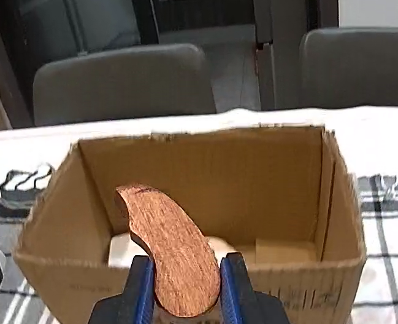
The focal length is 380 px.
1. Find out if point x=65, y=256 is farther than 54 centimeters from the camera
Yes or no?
No.
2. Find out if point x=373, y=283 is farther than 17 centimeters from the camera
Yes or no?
Yes.
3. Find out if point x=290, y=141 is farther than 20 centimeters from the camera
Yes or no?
Yes.
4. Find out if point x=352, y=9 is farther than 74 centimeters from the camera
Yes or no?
Yes.
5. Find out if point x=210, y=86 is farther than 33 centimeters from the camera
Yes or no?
Yes.
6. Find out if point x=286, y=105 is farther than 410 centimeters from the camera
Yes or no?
No.
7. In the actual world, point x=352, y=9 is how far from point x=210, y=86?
About 92.7 centimeters.
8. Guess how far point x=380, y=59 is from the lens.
About 62.6 centimeters.
